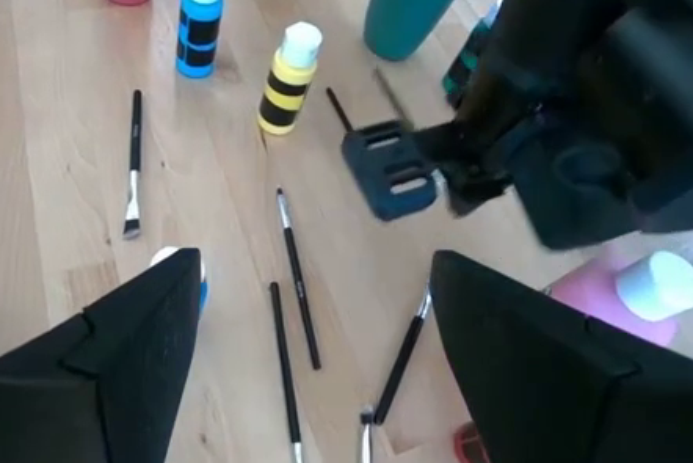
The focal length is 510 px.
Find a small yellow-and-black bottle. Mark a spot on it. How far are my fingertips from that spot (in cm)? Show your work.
Where the fingertips would meet: at (323, 271), depth ≈ 10.9 cm
Small yellow-and-black bottle: at (295, 60), depth ≈ 37.2 cm
Ahead = object depth − fingertip depth = 37.2 − 10.9 = 26.3 cm
Right of the fingertips ≈ 0.5 cm
Down from the fingertips ≈ -10.9 cm
Straight-line distance = √(ahead² + right² + down²) = √(26.3² + 0.5² + (-10.9)²) = 28.5 cm
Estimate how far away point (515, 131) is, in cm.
24.6
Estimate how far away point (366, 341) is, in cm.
35.5
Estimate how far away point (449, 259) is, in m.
0.100
